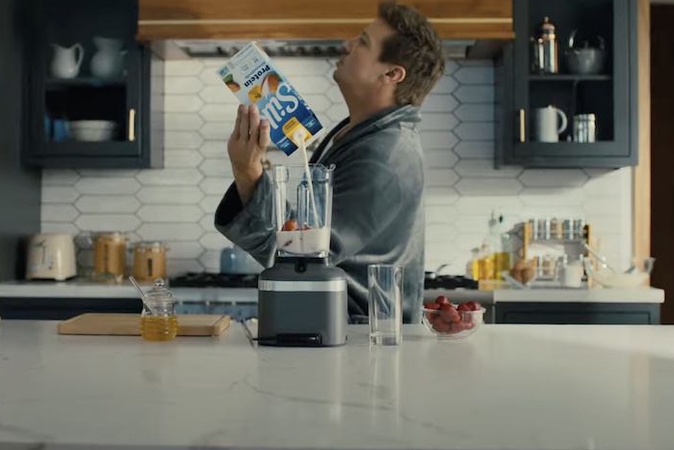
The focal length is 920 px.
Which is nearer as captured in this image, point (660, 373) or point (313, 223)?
point (660, 373)

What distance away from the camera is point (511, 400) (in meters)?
1.25

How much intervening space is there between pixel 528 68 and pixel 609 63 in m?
0.37

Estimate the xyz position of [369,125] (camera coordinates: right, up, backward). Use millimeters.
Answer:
(76, 236, -2161)

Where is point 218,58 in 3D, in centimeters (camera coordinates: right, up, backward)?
(-56, 79, -433)

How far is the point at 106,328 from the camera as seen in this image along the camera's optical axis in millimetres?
1927

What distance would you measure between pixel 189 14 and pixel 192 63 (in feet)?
1.59

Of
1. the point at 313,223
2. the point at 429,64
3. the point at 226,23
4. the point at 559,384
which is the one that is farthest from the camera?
the point at 226,23

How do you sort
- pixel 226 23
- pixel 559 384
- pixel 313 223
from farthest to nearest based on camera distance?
pixel 226 23
pixel 313 223
pixel 559 384

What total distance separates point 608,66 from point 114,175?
7.71 ft

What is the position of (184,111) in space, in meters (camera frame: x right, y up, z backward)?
(-0.73, 0.55, -4.39)

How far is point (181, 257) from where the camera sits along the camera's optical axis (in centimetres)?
439

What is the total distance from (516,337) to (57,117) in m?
3.00

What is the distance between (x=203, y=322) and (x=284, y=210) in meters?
0.35

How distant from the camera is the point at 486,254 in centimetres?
434

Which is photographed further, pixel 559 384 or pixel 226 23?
pixel 226 23

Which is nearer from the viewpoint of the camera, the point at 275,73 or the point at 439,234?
the point at 275,73

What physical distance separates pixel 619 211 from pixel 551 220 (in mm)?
340

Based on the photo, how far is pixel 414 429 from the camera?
107cm

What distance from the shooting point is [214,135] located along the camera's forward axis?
14.4 ft

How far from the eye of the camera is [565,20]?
13.7 feet

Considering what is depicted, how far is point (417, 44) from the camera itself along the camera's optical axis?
2279 millimetres

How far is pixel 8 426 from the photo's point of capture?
1079 millimetres
